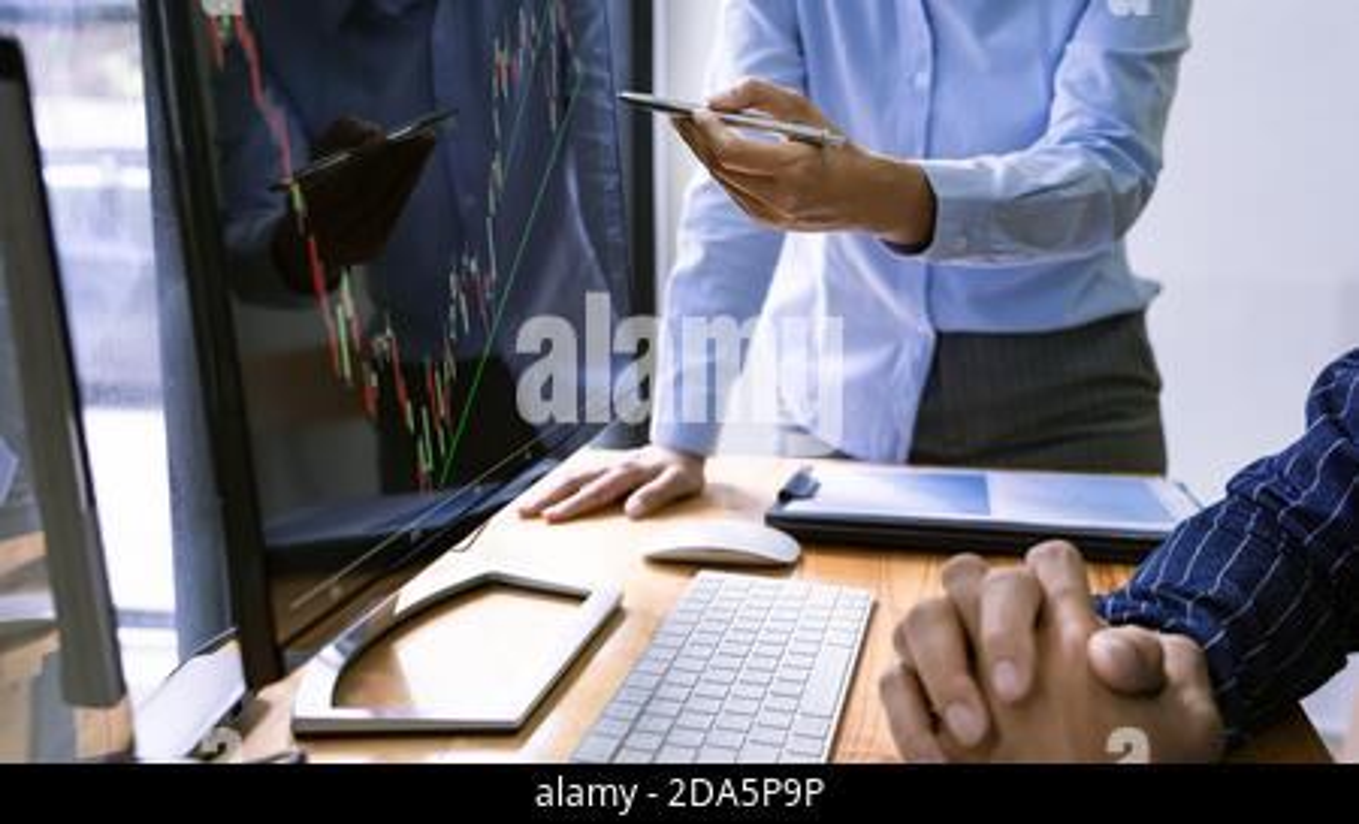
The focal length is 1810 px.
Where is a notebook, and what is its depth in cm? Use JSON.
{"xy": [979, 508], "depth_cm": 114.5}
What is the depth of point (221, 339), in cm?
76.6
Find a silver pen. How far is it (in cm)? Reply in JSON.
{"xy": [738, 119], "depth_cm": 107.7}
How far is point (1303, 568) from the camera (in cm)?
93.6
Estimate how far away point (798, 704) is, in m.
0.90
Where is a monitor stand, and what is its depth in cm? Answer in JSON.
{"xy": [460, 704], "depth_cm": 90.4}
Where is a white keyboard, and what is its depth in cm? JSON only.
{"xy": [738, 677], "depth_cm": 92.5}
